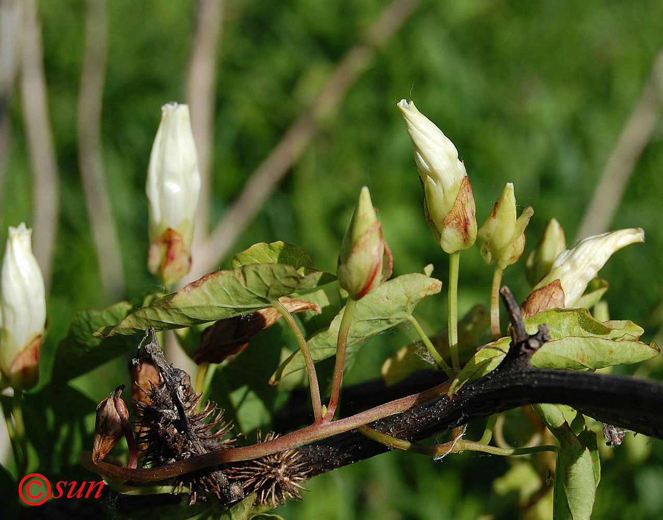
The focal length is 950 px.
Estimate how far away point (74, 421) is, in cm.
26.7
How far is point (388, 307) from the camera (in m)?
0.224
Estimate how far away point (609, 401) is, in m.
0.190
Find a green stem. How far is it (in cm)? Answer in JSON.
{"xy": [260, 446], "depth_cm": 20.9}
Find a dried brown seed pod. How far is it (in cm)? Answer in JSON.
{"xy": [272, 475], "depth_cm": 22.4}
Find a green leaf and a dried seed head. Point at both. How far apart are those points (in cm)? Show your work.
Green leaf: pixel (222, 297), depth: about 20.3 cm
Dried seed head: pixel (180, 428), depth: about 21.7 cm
Difference in the image plane: about 3.2 cm
Depth difference = 21.7 - 20.3 = 1.4 cm
Total distance = sqrt(difference in the image plane^2 + depth difference^2) = sqrt(3.2^2 + 1.4^2) = 3.5 cm
